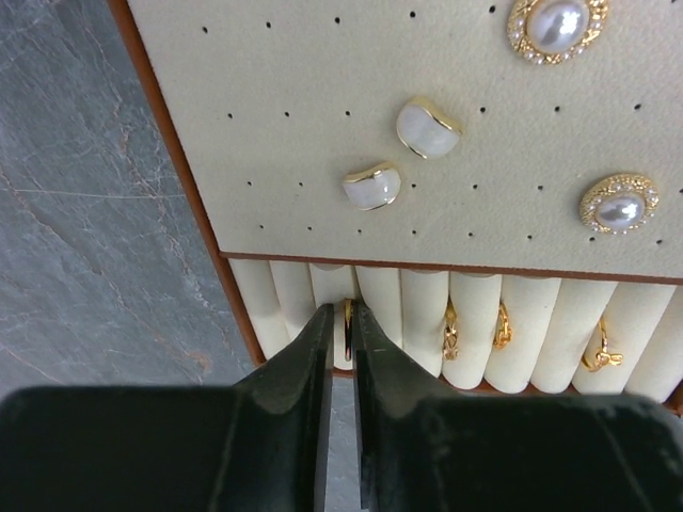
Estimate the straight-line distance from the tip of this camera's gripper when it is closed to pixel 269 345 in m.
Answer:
0.039

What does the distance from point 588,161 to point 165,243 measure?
14.8cm

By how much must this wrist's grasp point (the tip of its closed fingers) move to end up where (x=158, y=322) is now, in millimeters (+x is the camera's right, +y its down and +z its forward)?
(-93, 14, 59)

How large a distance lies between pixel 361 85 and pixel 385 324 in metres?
0.080

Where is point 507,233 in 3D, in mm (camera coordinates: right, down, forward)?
(40, -6, 105)

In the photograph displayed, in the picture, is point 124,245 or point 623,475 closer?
point 623,475

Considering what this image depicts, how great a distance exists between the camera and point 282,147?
10.3cm

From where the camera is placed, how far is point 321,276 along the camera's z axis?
135 millimetres

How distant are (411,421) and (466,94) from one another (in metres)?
0.068

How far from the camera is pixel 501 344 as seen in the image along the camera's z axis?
13.4 centimetres

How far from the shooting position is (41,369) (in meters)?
0.274

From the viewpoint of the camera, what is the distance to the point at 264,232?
125mm

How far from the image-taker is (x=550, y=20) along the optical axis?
0.072 m

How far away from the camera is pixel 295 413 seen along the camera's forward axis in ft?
0.181

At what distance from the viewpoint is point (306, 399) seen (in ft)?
0.232

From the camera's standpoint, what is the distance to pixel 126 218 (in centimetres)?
16.2

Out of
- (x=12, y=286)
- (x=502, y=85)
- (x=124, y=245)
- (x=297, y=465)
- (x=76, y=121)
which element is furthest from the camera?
(x=12, y=286)

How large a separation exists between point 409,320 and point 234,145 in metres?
0.077

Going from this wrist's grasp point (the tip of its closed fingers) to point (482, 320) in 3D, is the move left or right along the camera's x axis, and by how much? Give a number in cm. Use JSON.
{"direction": "right", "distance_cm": 4.3}

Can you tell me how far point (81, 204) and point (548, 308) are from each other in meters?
0.171

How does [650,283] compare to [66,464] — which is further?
[650,283]

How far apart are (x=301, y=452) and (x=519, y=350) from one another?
97 millimetres

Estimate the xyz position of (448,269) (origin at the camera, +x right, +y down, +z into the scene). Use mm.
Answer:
(28, 3, 118)

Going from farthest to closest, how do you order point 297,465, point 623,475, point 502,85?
point 502,85, point 297,465, point 623,475

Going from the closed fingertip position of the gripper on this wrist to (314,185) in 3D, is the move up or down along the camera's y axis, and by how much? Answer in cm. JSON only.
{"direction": "up", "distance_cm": 3.7}

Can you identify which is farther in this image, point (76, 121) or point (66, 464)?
point (76, 121)

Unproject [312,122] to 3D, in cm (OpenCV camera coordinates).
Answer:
(-0.8, -3.1, 9.7)
